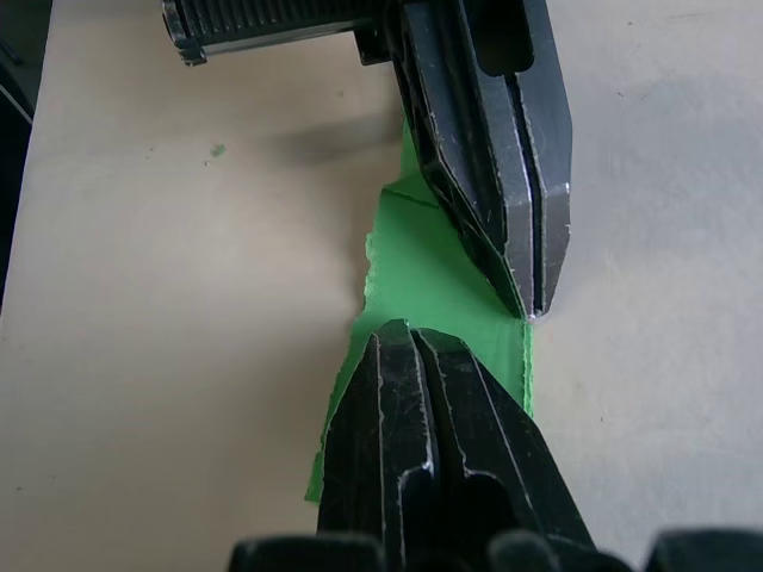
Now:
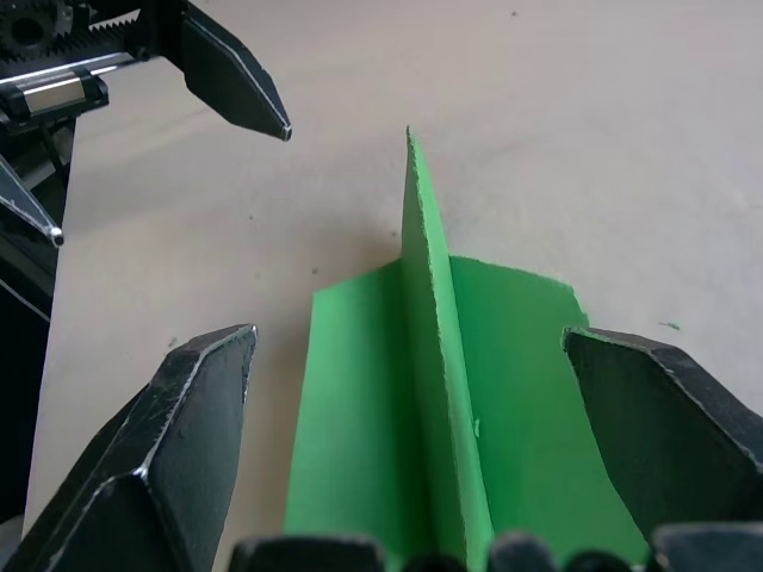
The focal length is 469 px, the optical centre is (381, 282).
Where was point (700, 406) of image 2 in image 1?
on the gripper
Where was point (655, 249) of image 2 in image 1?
out of view
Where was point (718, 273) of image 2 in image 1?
out of view
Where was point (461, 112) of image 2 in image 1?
out of view
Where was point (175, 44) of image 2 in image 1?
out of view
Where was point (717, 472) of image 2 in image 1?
on the gripper
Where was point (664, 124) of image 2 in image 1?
out of view
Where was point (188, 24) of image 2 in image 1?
out of view
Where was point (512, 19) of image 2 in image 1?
out of view
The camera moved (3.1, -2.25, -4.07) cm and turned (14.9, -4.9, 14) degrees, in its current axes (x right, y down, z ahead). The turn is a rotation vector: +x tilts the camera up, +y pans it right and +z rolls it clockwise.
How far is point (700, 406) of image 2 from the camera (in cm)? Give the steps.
Match in image 1: it moves with the camera, so can't triangulate
Estimated depth ~ 6.4 cm
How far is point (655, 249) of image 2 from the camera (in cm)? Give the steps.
Match in image 1: out of view, so can't triangulate
Estimated depth ~ 15.8 cm
